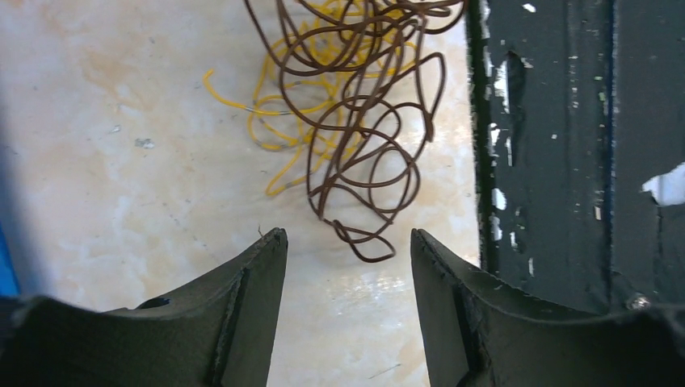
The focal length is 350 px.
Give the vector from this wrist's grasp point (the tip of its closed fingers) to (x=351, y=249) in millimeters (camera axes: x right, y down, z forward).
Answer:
(2, 11, 38)

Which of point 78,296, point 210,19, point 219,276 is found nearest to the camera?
point 219,276

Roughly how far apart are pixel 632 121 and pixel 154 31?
0.240 m

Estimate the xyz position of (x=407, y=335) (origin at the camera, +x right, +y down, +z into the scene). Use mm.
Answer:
(34, 81, 198)

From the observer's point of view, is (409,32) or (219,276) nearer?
(219,276)

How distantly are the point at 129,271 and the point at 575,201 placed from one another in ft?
0.788

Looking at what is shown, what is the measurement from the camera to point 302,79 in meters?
0.171

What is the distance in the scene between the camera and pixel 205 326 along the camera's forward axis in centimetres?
6.7

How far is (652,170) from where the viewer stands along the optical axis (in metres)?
0.180

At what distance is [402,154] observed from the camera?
18.0 centimetres

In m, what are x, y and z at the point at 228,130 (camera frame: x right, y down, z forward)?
(-0.060, -0.032, 0.173)

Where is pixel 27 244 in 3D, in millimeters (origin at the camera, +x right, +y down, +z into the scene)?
(-166, 27, 178)

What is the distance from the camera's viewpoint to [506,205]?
0.608 ft

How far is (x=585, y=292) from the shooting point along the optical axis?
0.193m

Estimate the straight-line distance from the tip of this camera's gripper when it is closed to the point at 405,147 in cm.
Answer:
6.1

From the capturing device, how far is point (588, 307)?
195 millimetres

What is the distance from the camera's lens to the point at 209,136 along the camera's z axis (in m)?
0.174

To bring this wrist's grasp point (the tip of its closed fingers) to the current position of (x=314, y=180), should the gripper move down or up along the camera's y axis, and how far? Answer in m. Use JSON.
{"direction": "up", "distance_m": 0.026}

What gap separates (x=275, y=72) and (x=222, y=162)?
0.170 ft

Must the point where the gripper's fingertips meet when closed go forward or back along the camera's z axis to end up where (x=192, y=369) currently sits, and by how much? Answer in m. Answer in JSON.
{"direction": "back", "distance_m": 0.087}

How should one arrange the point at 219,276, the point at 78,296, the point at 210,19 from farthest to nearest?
the point at 78,296
the point at 210,19
the point at 219,276

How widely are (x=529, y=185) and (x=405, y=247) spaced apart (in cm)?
7.3

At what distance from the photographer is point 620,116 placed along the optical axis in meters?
0.175

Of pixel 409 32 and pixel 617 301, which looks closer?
pixel 409 32

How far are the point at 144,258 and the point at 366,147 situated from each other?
0.130 metres

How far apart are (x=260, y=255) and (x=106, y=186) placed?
0.118 metres

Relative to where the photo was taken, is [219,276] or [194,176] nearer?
[219,276]
